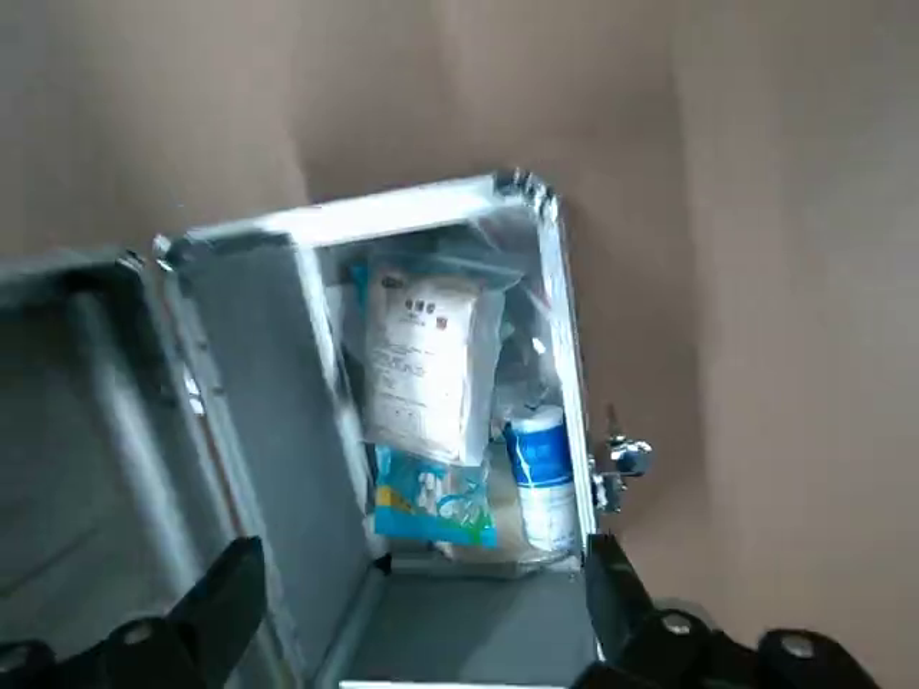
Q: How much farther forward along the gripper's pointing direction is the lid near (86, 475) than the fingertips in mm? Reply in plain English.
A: The lid near (86, 475): 62 mm.
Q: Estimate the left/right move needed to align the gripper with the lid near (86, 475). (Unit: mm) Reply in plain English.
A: Looks like 140 mm left.
